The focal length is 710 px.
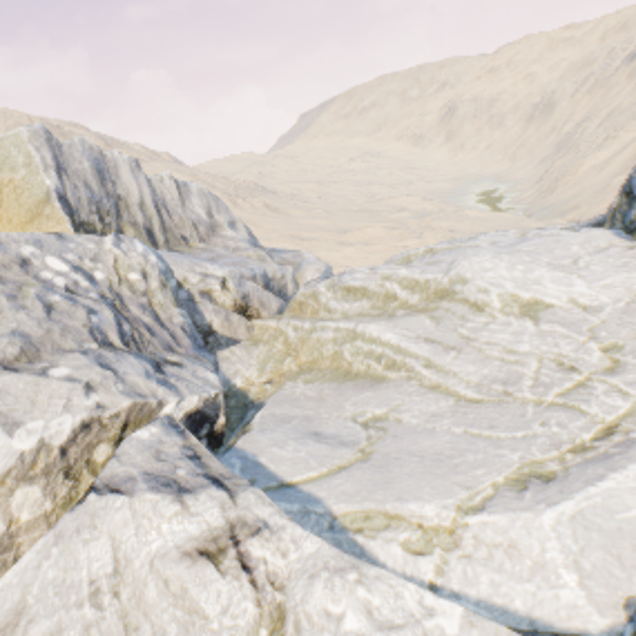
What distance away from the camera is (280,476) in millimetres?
9858

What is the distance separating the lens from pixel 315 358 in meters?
14.9

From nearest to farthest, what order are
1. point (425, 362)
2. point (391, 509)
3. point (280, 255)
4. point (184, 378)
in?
1. point (391, 509)
2. point (184, 378)
3. point (425, 362)
4. point (280, 255)

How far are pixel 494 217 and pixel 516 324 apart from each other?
193 ft

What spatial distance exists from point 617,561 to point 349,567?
313 centimetres

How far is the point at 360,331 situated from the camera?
543 inches

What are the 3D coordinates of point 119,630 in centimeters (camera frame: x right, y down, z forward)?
(-161, 240, 595)

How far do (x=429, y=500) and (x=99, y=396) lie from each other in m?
3.80

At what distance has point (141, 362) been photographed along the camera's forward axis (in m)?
10.2

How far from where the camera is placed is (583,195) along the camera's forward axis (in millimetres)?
75815

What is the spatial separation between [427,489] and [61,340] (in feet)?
16.8

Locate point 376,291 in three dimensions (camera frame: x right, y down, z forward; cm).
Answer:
(108, -65, 1526)

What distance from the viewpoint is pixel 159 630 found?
587cm

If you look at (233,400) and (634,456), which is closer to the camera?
(634,456)

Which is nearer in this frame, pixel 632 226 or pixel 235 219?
pixel 632 226

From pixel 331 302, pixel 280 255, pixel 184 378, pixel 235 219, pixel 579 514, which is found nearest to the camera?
pixel 579 514

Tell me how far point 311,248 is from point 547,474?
45701 millimetres

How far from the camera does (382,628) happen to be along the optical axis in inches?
217

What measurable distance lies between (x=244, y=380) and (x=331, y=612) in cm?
945

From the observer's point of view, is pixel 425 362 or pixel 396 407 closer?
pixel 396 407

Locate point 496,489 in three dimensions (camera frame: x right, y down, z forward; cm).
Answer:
(176, 169, 842)

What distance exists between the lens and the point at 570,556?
7.68m

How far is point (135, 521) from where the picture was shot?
626 centimetres
